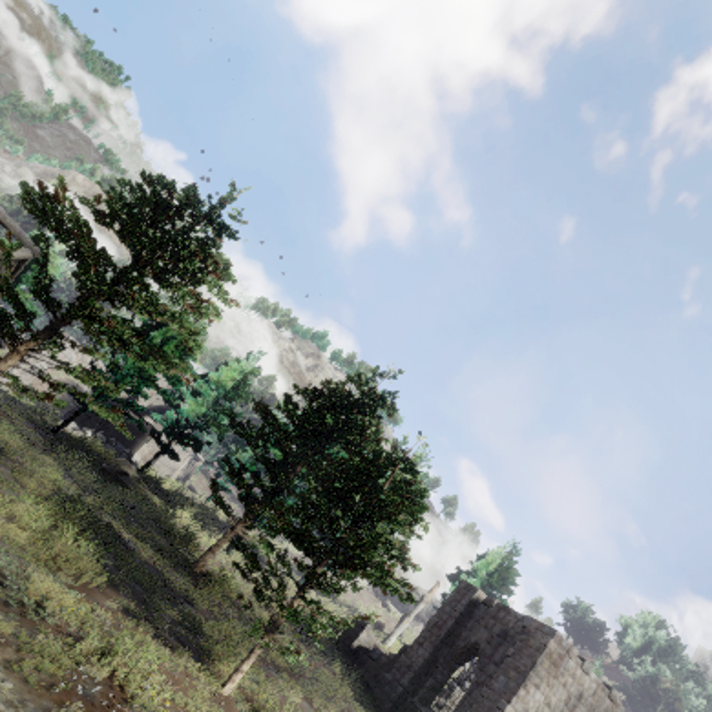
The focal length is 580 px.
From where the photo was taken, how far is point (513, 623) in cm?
2091

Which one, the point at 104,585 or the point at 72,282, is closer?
the point at 104,585

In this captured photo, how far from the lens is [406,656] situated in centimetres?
2290

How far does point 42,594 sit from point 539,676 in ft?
50.6

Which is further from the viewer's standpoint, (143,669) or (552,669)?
(552,669)

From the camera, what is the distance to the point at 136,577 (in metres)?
17.5

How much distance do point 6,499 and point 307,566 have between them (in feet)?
25.4

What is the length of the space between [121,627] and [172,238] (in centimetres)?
1138

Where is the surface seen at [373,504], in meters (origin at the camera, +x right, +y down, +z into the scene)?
(0.54, 4.01, 15.09)

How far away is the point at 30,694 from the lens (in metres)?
9.13

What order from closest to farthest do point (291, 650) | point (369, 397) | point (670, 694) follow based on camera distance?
point (291, 650)
point (369, 397)
point (670, 694)

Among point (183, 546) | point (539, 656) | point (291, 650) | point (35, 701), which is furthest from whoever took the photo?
point (183, 546)

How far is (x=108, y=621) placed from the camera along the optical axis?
44.2 feet

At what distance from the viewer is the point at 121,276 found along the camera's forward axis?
19.7 m

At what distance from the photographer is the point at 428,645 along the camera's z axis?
74.0 ft

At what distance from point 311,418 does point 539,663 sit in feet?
41.6

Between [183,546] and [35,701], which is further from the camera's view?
[183,546]

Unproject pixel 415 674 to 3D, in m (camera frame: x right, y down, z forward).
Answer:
(2.42, 12.82, 21.81)

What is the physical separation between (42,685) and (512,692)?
14910mm

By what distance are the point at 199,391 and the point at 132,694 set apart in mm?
30246

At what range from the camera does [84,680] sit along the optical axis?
34.2ft

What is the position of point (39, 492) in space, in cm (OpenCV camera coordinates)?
(-953, 439, 1916)

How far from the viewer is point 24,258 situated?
26.9 metres
